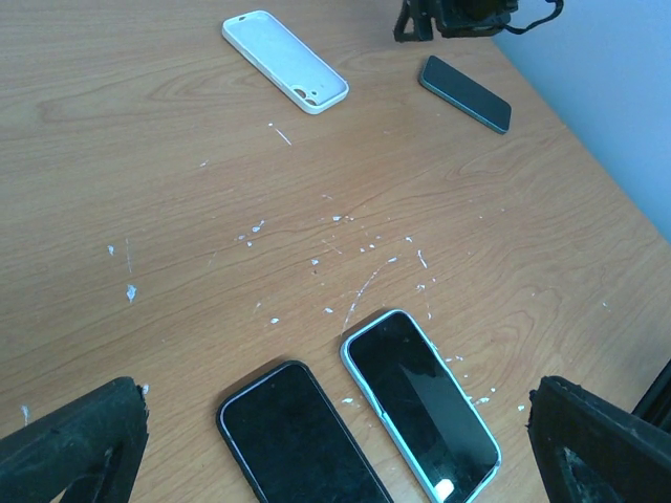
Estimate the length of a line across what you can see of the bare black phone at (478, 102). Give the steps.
Real size ≈ 14.4 cm
Edge pixels: (423, 67), (508, 121)
Size in pixels = sqrt((508 - 423)^2 + (121 - 67)^2) = 101 px
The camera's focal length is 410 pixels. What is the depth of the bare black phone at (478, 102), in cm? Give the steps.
Distance from the camera = focal length * real size / size in pixels = 410 * 14.4 / 101 = 58.5 cm
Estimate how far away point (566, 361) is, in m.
0.422
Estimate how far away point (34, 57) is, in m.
0.363
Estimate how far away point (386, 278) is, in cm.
38.9
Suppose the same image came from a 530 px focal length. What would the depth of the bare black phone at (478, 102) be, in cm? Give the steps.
Distance from the camera = focal length * real size / size in pixels = 530 * 14.4 / 101 = 75.6 cm
